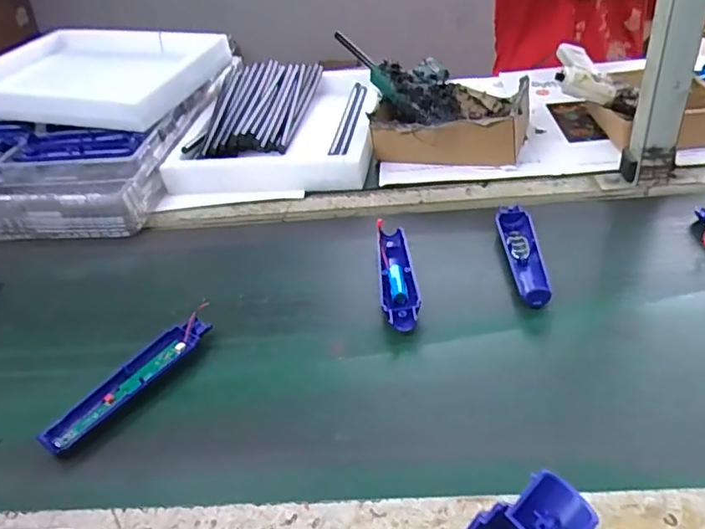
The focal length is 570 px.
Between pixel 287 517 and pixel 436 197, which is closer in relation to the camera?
pixel 287 517

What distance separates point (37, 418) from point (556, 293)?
55.2 centimetres

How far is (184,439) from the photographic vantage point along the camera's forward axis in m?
0.508

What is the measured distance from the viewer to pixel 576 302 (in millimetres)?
582

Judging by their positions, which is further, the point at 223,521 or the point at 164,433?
the point at 164,433

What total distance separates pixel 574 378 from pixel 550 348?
0.035 m

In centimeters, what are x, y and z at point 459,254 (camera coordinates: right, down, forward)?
(12.4, -1.1, 64.8)

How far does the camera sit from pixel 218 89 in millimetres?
1046

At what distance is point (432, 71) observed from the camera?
0.906 metres

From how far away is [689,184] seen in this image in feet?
2.293

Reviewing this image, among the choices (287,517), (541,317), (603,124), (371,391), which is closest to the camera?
(287,517)

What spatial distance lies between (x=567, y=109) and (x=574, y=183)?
232 millimetres

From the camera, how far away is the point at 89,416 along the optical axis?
0.506m

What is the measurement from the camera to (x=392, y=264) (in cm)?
62.6

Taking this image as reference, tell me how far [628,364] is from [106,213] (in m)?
0.647

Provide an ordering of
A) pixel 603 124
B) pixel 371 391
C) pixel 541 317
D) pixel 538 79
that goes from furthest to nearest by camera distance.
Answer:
pixel 538 79
pixel 603 124
pixel 541 317
pixel 371 391

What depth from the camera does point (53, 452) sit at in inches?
18.88

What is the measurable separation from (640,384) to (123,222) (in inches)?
24.99

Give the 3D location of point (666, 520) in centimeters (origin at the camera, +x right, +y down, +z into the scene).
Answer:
(21.6, 17.6, 37.9)

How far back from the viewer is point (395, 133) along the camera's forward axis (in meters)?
0.782

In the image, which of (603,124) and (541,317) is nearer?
(541,317)

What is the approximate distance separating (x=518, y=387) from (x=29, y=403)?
48.9cm

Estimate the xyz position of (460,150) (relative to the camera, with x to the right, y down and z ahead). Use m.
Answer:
(0.149, -0.157, 0.769)
